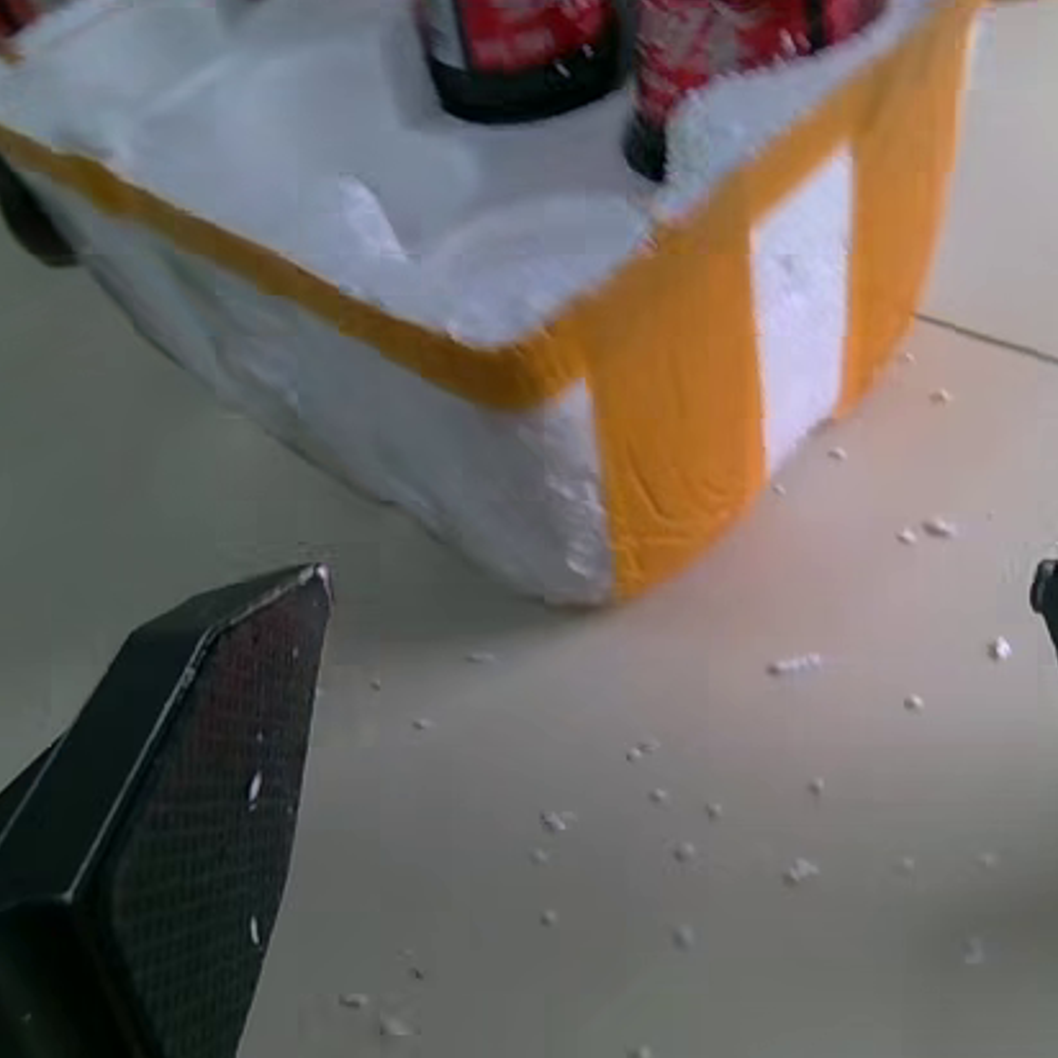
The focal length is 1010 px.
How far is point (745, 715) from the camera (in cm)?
22.9
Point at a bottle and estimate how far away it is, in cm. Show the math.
Position in the image: (520, 8)
Opposite edges: (422, 26), (617, 15)
Size in pixels = sqrt((617 - 422)^2 + (26 - 15)^2) = 195 px
Actual size ≈ 5.4 cm
Distance = focal length * actual size / size in pixels = 1010 * 5.4 / 195 = 28.0 cm
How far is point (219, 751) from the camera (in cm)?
7.2
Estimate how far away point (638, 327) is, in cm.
19.1
